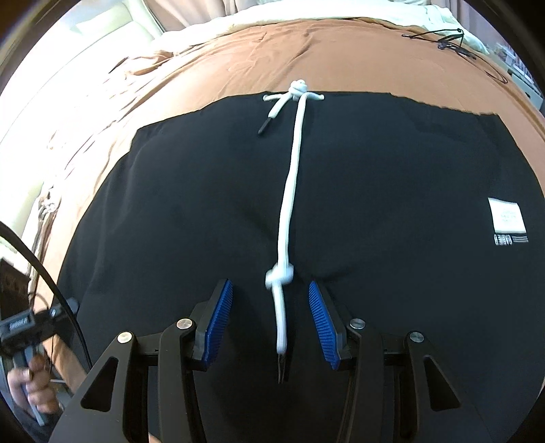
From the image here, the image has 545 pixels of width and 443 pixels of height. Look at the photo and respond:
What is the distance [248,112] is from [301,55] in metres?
0.236

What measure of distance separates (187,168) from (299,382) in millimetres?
167

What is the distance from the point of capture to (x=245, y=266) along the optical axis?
11.9 cm

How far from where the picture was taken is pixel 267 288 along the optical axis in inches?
4.40

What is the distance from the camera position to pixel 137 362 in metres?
0.053

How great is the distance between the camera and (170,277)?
12.7 centimetres

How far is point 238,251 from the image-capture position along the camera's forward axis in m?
0.124

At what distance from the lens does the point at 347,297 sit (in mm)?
103

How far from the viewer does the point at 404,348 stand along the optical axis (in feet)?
0.187

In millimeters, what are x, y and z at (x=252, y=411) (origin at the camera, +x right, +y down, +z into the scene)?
(-10, 101, 88)

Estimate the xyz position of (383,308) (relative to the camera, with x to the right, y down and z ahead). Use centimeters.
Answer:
(6.0, 4.1, 9.6)

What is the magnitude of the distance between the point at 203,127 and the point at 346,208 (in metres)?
0.146

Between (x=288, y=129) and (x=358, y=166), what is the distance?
0.061 metres

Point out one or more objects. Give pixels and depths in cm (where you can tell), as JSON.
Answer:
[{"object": "orange-brown bedspread", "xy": [341, 68]}, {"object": "white drawstring", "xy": [293, 177], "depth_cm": 13.1}, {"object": "black cable", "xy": [443, 37]}, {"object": "white label", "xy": [506, 218]}]

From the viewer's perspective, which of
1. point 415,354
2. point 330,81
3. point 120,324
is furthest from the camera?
point 330,81

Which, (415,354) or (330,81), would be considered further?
(330,81)

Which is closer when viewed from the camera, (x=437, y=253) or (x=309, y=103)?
(x=437, y=253)

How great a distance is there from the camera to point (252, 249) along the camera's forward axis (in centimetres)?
12.3
